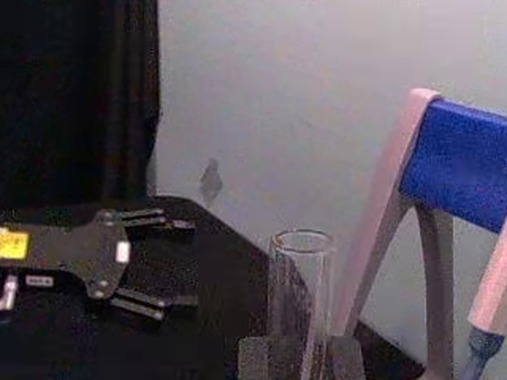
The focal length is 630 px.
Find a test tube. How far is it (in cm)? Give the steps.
Position in the image: (300, 284)
Endpoints: (268, 354), (326, 356)
Apparent size = sqrt((326 - 268)^2 + (356 - 354)^2) = 58 px
Physical size ≈ 1.4 cm
Depth = focal length * physical size / apparent size = 630 * 1.4 / 58 = 15.2 cm
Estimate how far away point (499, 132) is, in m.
0.378
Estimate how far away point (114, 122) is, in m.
1.055
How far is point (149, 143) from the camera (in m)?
1.100
